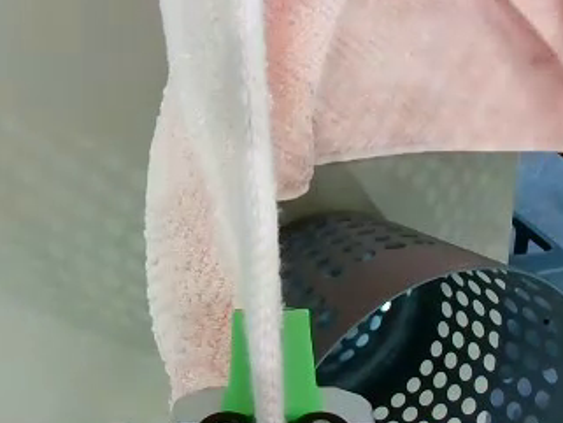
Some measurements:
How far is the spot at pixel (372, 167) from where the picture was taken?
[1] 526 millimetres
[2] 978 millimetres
[1]
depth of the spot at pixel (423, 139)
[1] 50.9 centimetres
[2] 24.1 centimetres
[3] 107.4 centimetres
[1]
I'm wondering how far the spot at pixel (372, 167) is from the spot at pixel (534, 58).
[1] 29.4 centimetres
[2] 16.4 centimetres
[2]
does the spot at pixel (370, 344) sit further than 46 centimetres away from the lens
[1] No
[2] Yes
[2]
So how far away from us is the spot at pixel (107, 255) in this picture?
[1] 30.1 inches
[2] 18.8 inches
[2]
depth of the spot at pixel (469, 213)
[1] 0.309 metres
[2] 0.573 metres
[2]
